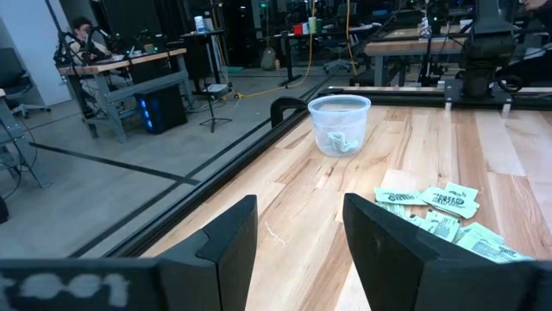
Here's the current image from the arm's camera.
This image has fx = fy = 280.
**What is the depth value of the spot at <121, 59> in metres?**
2.64 metres

**What depth would a depth sensor at the camera report for the spot at <260, 299> in metres?**
0.25 metres

**am i right that the spot at <216, 101> is further from camera than the spot at <158, 207>
Yes or no?**
Yes

**Camera distance of the spot at <160, 136> in metres?**
3.08 metres

**In three-dimensional space, how far apart are the spot at <160, 136> and the spot at <260, 299> in metres?**
3.13 metres

**Depth to the spot at <174, 28>, please. [metres]**
3.64 metres

